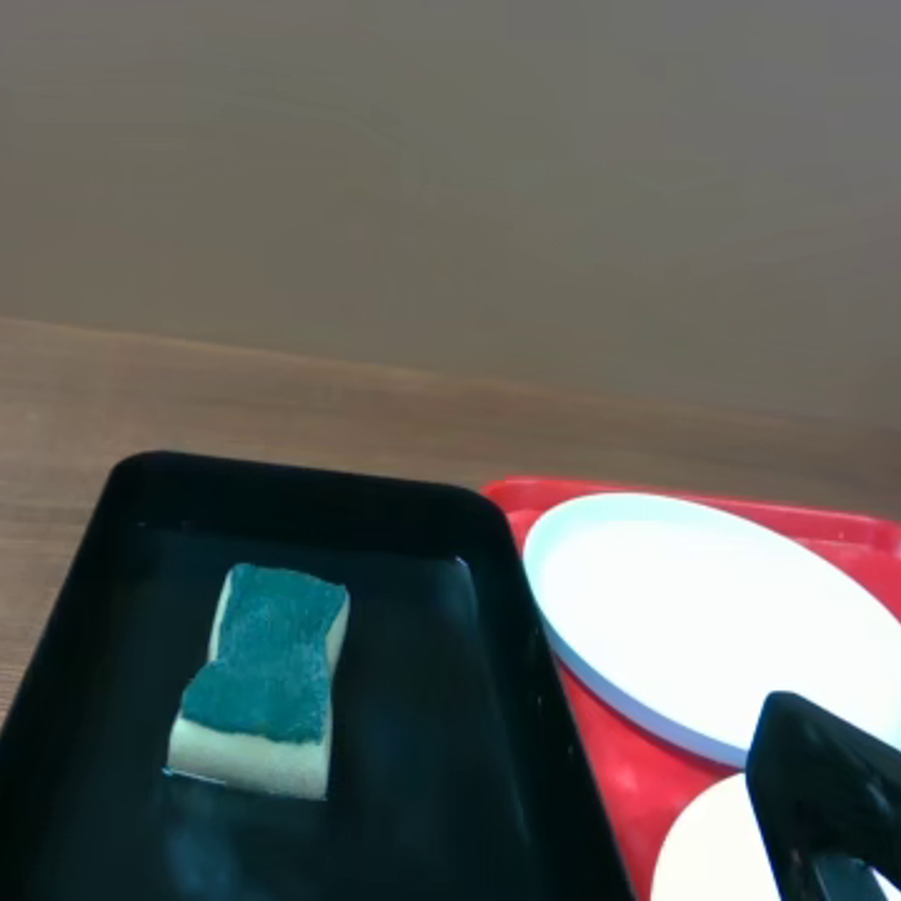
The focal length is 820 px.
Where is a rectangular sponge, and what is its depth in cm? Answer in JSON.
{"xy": [254, 727], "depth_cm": 27.1}
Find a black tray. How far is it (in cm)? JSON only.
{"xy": [459, 814], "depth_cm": 28.5}
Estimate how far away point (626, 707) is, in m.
0.33
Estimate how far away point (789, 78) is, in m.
0.54
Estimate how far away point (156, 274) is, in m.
0.59
